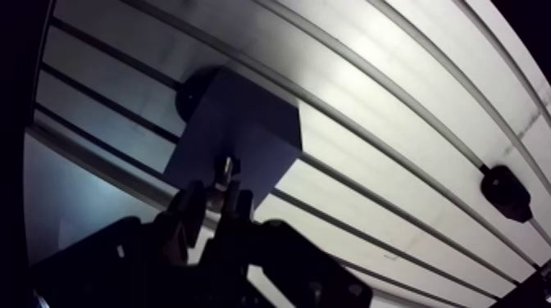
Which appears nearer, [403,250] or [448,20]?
[448,20]

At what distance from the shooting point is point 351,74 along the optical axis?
0.25 metres

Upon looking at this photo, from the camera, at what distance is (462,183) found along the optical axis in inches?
11.93

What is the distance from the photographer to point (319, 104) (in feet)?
0.89

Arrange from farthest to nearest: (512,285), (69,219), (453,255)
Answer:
(512,285), (453,255), (69,219)

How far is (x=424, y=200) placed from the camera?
31.6cm

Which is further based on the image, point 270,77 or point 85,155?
point 85,155

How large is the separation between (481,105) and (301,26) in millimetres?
191

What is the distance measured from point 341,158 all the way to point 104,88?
234mm

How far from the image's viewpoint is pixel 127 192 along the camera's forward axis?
0.31m

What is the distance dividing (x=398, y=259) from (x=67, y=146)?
0.42 metres

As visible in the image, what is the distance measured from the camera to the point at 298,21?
23.2 centimetres

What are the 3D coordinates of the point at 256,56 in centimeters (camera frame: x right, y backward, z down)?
(-1.3, -24.1, -8.5)

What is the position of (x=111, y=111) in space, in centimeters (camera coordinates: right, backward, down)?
(-15.5, -27.2, -4.9)

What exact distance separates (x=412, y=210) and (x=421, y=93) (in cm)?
13.7

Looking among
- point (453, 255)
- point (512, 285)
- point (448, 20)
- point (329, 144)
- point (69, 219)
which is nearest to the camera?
point (448, 20)

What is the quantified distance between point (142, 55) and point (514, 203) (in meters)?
0.41

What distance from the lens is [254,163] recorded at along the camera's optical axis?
8.40 inches

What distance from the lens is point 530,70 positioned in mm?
224

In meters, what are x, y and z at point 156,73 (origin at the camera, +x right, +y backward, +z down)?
(-0.102, -0.256, -0.079)

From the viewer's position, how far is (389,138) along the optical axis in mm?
277

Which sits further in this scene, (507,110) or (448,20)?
(507,110)

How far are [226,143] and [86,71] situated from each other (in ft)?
0.55
